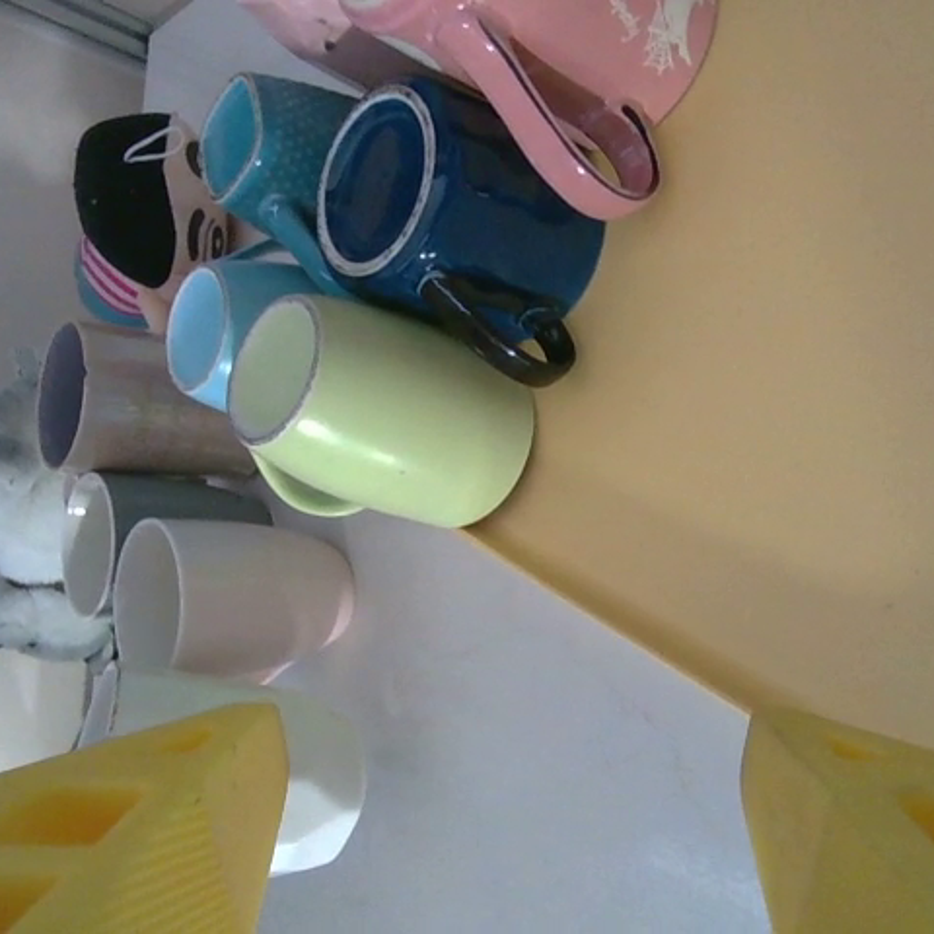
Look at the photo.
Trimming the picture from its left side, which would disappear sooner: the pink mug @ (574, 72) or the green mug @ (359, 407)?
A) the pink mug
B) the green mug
B)
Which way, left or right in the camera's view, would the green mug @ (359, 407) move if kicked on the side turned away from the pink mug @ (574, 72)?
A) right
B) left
A)
